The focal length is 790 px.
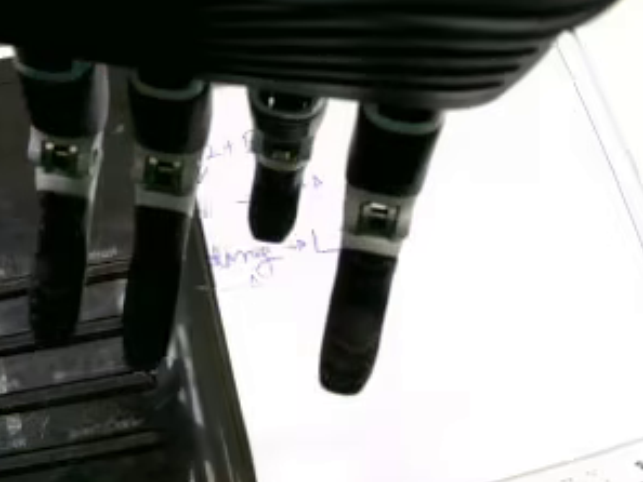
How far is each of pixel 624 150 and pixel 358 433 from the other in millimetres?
458

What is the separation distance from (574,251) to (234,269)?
36.9 cm

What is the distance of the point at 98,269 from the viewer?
0.24m

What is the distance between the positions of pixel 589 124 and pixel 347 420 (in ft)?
1.49

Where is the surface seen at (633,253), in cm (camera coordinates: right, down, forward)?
(35.0, 1.5, 85.4)

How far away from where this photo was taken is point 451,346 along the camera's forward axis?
2.615 ft

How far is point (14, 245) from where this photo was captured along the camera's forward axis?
235mm

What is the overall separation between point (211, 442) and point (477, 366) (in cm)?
60.1

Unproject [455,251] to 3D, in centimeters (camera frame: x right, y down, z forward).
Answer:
(14.3, 1.1, 83.7)

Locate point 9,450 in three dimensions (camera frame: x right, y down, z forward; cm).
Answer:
(-8.9, 6.2, 21.3)

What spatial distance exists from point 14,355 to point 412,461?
58.7cm

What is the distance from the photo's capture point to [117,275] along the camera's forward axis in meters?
0.24

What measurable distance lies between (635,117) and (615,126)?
0.107 feet

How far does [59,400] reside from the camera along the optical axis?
0.723 ft

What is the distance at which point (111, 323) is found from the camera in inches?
9.11

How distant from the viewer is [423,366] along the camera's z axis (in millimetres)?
788

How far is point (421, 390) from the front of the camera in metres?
0.78

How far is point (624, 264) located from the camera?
84.8cm
